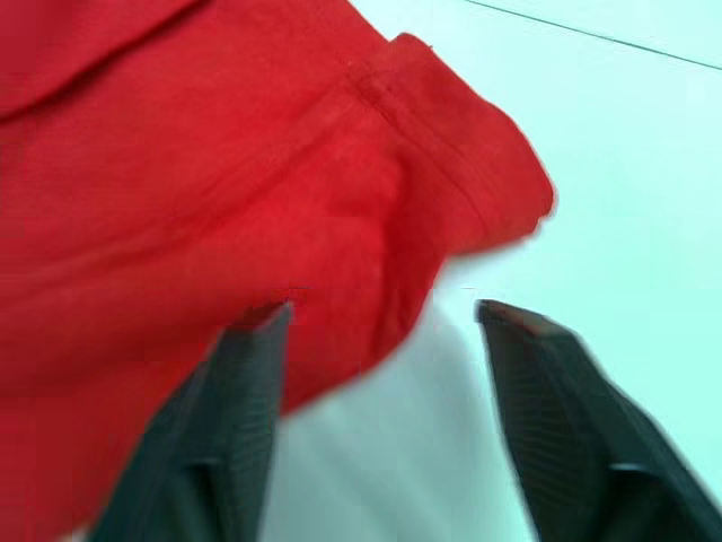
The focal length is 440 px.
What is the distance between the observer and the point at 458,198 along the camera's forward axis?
112 mm

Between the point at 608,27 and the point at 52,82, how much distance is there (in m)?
0.192

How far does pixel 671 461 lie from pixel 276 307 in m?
0.069

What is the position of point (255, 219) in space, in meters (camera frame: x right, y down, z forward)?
(-0.027, -0.012, 0.112)

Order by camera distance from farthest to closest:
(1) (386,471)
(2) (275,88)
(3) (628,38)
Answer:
(3) (628,38) → (2) (275,88) → (1) (386,471)

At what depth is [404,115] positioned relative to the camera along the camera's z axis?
0.125 meters

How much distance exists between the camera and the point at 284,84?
0.131 meters

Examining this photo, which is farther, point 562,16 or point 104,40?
point 562,16

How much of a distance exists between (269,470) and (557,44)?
17.3 centimetres

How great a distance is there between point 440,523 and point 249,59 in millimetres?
136

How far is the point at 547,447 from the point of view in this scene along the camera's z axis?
6.8cm

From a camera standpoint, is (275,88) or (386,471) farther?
(275,88)

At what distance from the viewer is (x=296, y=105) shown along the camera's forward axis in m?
0.129

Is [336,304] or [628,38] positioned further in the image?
[628,38]

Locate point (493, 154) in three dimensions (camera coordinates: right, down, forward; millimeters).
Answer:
(36, -30, 118)

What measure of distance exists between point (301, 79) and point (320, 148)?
2.6cm

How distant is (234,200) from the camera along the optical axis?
0.371 feet

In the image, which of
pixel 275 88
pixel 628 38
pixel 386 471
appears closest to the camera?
pixel 386 471

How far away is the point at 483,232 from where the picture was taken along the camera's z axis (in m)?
0.111

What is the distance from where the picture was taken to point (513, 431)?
8.2 cm

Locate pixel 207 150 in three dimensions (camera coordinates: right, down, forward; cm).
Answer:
(-4.2, -3.2, 12.0)

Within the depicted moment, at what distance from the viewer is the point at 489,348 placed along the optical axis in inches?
3.66

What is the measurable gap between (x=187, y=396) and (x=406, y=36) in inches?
5.45
